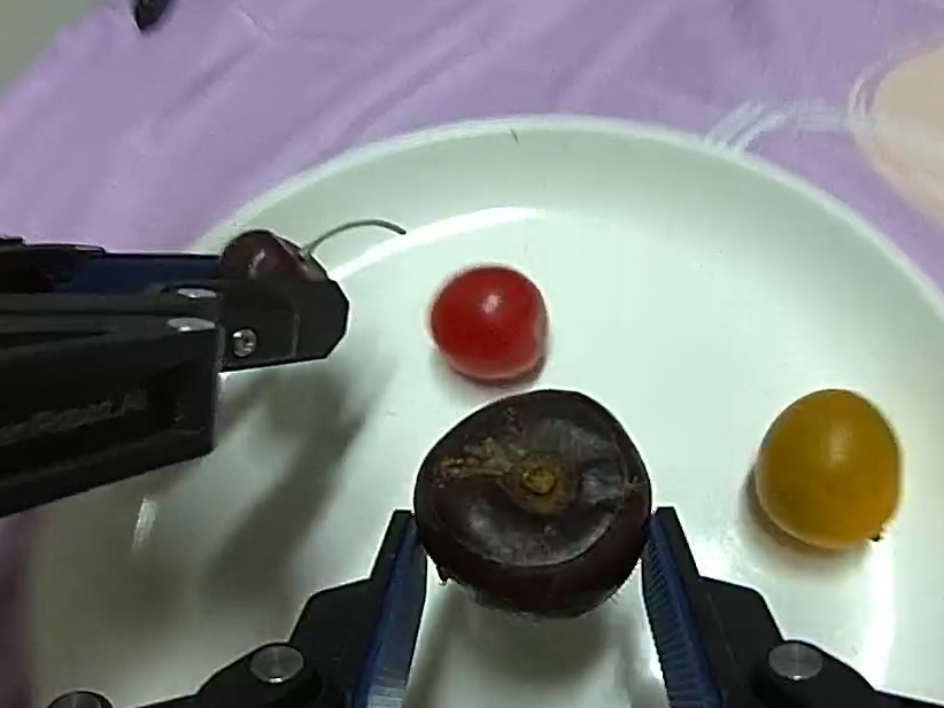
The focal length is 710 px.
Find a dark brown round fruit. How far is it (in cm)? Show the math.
Position in the image: (533, 500)
Edges: (444, 574), (631, 440)
Apparent size = sqrt((631 - 444)**2 + (574 - 440)**2) = 230 px
Physical size ~ 3.8 cm
Distance from the camera = focal length * physical size / apparent size = 710 * 3.8 / 230 = 11.7 cm
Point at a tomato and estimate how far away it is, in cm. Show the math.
Position in the image: (488, 319)
Edges: (430, 323), (547, 323)
Apparent size = 547 - 430 = 117 px
Physical size ~ 3.1 cm
Distance from the camera = focal length * physical size / apparent size = 710 * 3.1 / 117 = 18.8 cm
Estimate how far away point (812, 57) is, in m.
0.291
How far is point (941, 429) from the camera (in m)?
0.160
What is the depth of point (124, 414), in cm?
7.7
